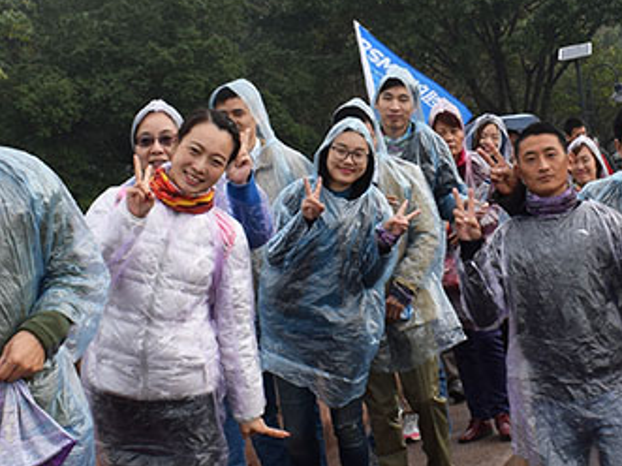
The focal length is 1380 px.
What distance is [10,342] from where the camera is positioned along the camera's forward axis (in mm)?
3150

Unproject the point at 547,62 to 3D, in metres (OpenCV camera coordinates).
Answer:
(5.27, -3.79, 30.24)

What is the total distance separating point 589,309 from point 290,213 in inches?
54.0

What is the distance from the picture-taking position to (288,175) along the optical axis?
5915 mm

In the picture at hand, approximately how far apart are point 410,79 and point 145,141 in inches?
127

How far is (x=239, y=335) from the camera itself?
163 inches

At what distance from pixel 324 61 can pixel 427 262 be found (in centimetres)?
2417

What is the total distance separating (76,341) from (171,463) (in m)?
0.80

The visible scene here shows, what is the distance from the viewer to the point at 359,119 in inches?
210

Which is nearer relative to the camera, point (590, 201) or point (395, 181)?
point (590, 201)

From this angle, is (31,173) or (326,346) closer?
(31,173)

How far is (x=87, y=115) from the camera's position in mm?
27205

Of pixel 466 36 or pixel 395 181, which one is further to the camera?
pixel 466 36

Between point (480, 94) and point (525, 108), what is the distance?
1173mm

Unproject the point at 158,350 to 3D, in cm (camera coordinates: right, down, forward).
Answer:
(-43, 33, 400)

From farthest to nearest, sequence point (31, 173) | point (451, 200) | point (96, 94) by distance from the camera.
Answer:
1. point (96, 94)
2. point (451, 200)
3. point (31, 173)

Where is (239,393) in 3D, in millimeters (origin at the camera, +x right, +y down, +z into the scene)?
(-205, 470, 4101)

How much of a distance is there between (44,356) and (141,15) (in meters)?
26.2

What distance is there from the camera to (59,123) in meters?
26.5

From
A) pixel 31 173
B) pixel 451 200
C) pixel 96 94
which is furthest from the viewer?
pixel 96 94

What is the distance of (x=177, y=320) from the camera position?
403 cm

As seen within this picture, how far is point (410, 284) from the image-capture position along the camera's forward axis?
18.1 ft

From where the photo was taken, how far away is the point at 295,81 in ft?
94.7
